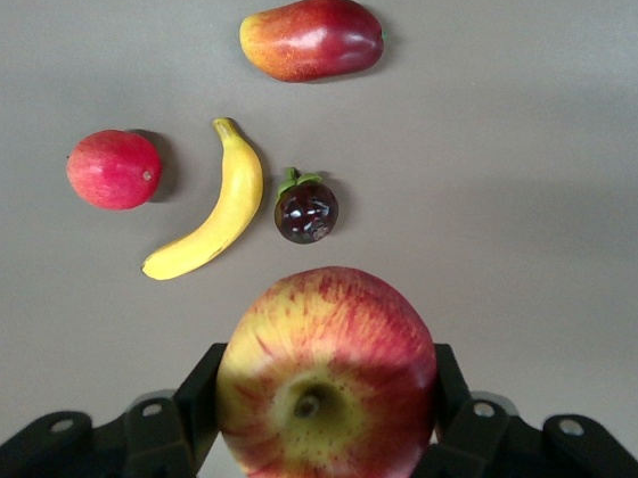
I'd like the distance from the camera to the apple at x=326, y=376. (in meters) 0.121 m.
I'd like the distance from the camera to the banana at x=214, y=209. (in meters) 0.433 m.
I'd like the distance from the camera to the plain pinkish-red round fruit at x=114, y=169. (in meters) 0.394 m.
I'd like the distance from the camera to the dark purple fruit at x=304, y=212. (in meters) 0.401 m.
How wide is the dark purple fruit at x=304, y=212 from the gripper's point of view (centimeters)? 5.7 cm.
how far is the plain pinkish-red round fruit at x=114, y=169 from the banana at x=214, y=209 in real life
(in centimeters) 9.5 cm.
